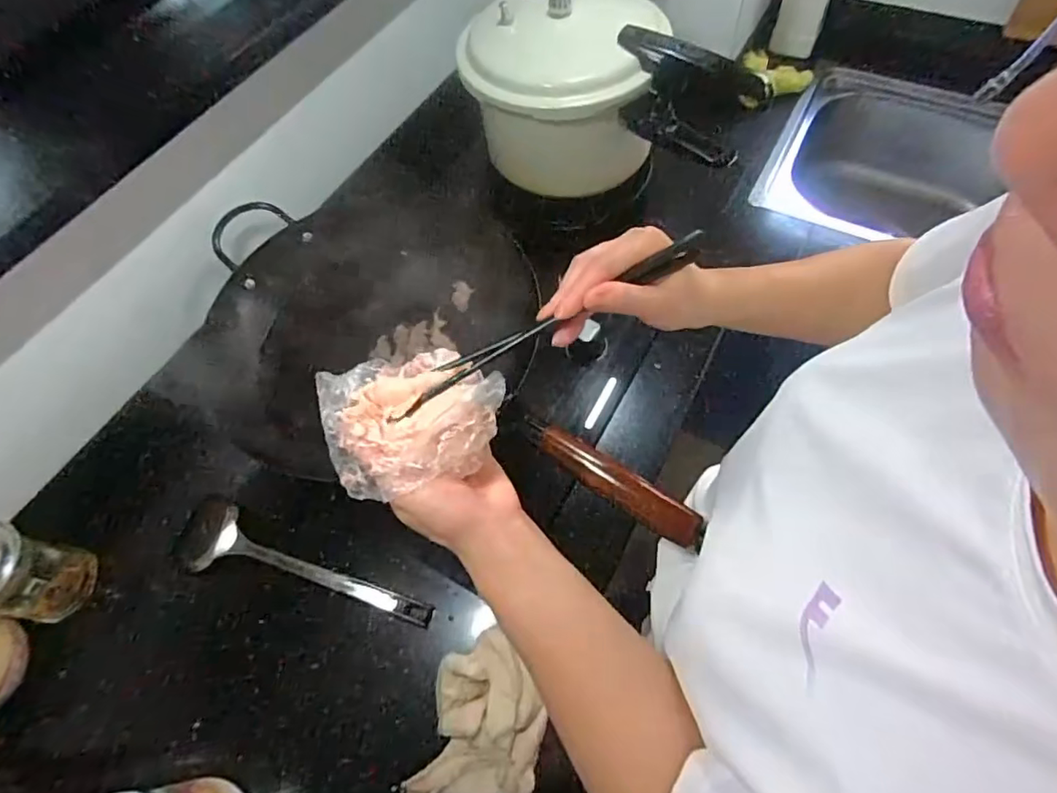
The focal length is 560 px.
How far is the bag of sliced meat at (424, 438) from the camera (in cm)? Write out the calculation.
Edges: (317, 395), (505, 395)
Physical size across the line of sight ≈ 12.3 cm
Size in pixels = 505 − 317 = 188 px
Depth = focal length × physical size / size in pixels = 560 × 12.3 / 188 = 36.6 cm
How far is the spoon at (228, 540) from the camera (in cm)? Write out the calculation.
Edges: (178, 546), (432, 607)
Physical size across the line of sight ≈ 28.6 cm
Size in pixels = √((432 − 178)² + (607 − 546)²) = 261 px
Depth = focal length × physical size / size in pixels = 560 × 28.6 / 261 = 61.4 cm
